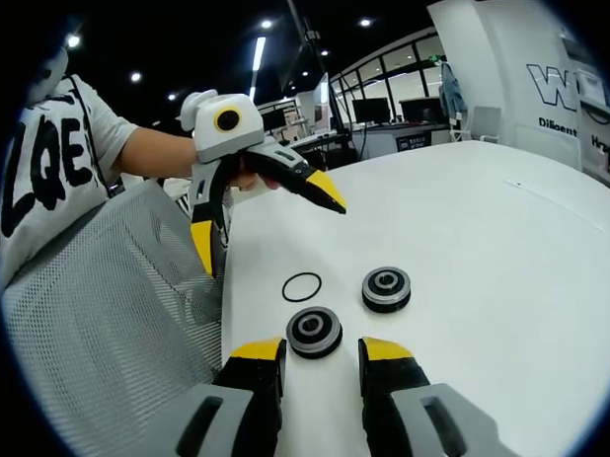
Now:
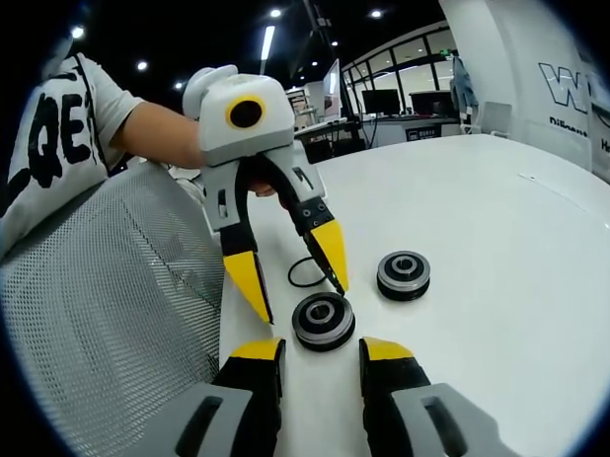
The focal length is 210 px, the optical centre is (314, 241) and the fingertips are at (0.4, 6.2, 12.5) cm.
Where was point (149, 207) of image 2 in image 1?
[149, 227]
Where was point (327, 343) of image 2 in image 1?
[318, 351]
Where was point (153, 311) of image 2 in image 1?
[160, 327]
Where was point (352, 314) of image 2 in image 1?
[340, 325]
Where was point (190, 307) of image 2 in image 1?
[194, 323]
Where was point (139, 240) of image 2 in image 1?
[143, 260]
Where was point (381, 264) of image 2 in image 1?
[365, 280]
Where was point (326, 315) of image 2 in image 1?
[316, 327]
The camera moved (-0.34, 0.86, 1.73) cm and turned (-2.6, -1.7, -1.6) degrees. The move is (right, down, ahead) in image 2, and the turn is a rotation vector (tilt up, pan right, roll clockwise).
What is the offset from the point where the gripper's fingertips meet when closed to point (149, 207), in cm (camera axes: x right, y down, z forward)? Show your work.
Match in image 1: (149, 227)
Lens distortion: noticeable, but triangulation still works here
Corrected for the turn = (149, 227) rotated by (2.6, 1.7, 1.6) degrees = (159, 213)
Shift in x = 159 - 149 = 10 px
Pixels from centre = 159 - 314 = -155 px
Depth = (focal length * move right - pixels from centre * move ahead) / shift = (210 * (-0.34) - (-155) * 1.73) / 10 = (-71.4 - (-268.15)) / 10 = 196.75 / 10 = 19.7 cm
Right of the camera: about -20.5 cm
Down from the camera: about -4.2 cm
From the fingertips = (right, down, depth) - fingertips = (-20.5, -4.2, 19.7) - (0.4, 6.2, 12.5) = (-20.9, -10.4, 7.2) cm
Is that point where the fingertips would close? no
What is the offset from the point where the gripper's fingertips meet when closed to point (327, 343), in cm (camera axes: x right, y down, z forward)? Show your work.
Match in image 1: (318, 351)
Lens distortion: small
Corrected for the turn = (318, 351) rotated by (2.6, 1.7, 1.6) degrees = (321, 339)
Shift in x = 321 - 327 = -6 px, too small to triangulate
Depth: about 12.1 cm
Right of the camera: about 0.8 cm
Down from the camera: about 6.5 cm
From the fingertips = (right, down, depth) - fingertips = (0.8, 6.5, 12.1) - (0.4, 6.2, 12.5) = (0.4, 0.3, -0.4) cm
Is that point where the fingertips would close? yes
